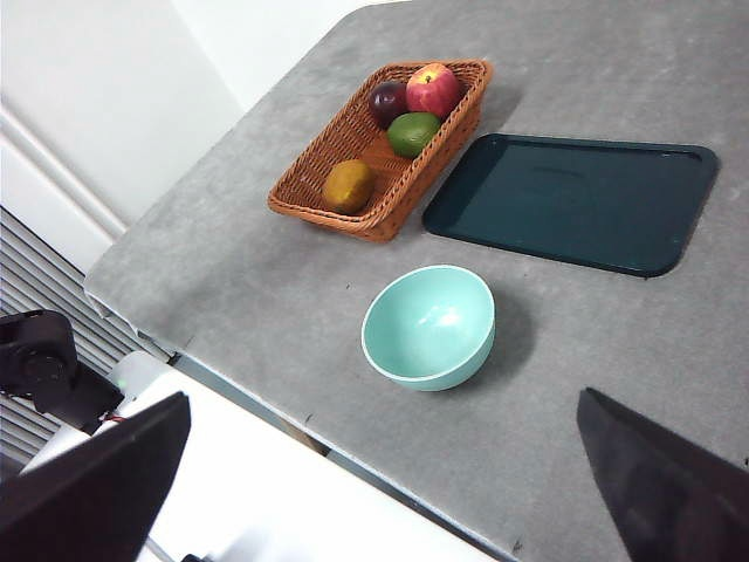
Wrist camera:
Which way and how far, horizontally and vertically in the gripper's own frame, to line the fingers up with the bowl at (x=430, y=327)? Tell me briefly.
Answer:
It's 1.7 in right and 6.1 in down.
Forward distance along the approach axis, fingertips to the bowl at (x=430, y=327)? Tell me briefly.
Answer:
13.8 in or so.
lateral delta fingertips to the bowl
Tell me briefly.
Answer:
It comes to 1.7 in right.
